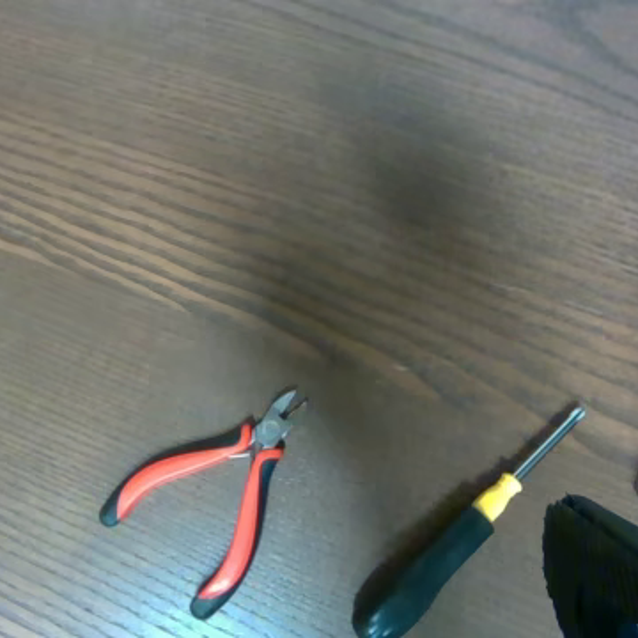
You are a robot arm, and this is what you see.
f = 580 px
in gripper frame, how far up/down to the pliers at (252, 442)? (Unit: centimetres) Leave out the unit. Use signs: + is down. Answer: 10.4
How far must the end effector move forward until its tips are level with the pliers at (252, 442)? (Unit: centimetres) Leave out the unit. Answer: 15.4
